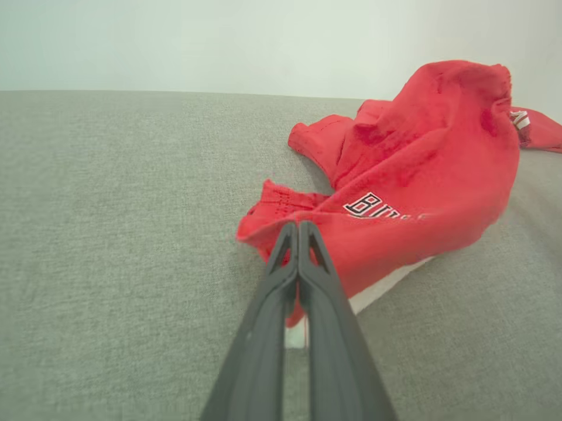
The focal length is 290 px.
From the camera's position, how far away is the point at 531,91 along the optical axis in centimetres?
80.8

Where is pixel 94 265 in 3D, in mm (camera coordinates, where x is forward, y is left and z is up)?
(175, 114, -34)

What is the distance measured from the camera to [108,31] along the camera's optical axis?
0.511m

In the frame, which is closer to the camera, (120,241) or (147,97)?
(120,241)

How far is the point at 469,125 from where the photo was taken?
0.840ft

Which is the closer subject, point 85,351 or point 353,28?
point 85,351

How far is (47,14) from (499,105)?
674 millimetres

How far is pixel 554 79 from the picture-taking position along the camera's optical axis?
2.632 ft

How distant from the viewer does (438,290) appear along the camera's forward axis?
0.659ft

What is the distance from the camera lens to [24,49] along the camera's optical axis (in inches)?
19.43

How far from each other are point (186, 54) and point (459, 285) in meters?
0.598

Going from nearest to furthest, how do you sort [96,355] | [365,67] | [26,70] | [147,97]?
[96,355]
[147,97]
[26,70]
[365,67]

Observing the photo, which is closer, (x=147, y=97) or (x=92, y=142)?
(x=92, y=142)

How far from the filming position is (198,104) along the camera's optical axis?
0.380m

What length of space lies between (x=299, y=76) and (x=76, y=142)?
49.6 cm

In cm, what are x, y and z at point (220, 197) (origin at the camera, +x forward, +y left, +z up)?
(23.3, 4.8, 1.0)

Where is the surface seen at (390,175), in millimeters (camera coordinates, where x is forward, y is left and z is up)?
(226, -88, 28)

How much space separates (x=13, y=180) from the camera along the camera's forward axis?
0.713 feet

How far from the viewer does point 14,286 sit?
16.0 cm

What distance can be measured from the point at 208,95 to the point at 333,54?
1.144ft

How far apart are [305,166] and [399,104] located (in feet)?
0.345

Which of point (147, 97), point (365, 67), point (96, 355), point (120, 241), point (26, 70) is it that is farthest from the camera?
point (365, 67)

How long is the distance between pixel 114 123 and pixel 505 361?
396 millimetres
